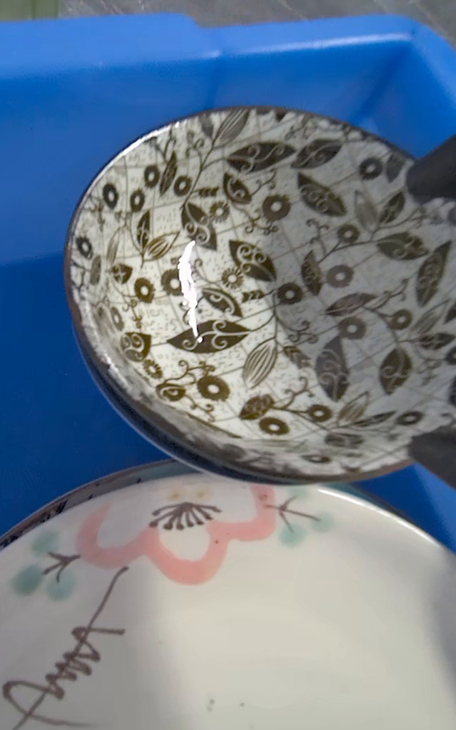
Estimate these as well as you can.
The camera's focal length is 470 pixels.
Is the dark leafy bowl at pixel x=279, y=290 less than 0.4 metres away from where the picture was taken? yes
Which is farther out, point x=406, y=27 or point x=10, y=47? point x=406, y=27
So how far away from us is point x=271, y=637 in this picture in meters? ~0.152 metres
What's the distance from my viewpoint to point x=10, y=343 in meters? ~0.184 metres
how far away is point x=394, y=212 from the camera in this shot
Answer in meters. ~0.167 metres
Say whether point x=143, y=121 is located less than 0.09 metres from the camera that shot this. no
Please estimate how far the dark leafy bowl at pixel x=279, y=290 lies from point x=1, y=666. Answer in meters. ~0.145 metres
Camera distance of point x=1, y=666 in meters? ~0.129 metres
